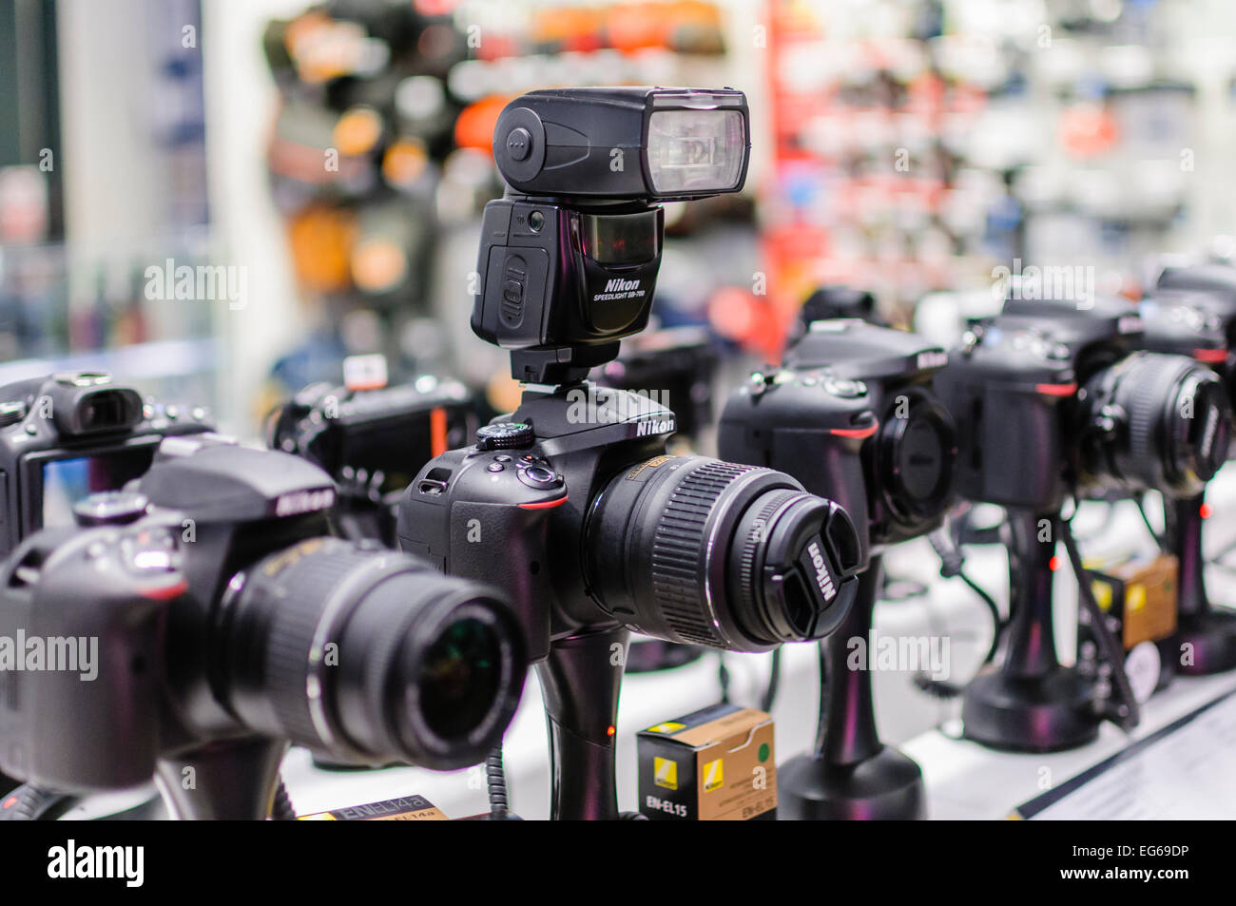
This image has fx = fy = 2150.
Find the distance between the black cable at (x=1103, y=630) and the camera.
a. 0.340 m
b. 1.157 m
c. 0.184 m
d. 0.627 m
b

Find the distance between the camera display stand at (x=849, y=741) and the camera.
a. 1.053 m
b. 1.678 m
a

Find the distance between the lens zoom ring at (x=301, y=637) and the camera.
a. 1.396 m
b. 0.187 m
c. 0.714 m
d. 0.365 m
c

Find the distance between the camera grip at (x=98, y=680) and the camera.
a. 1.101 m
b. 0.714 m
b

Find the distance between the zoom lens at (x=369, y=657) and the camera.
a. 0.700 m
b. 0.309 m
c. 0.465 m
a

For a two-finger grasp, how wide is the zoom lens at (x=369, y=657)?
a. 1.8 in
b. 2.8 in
b

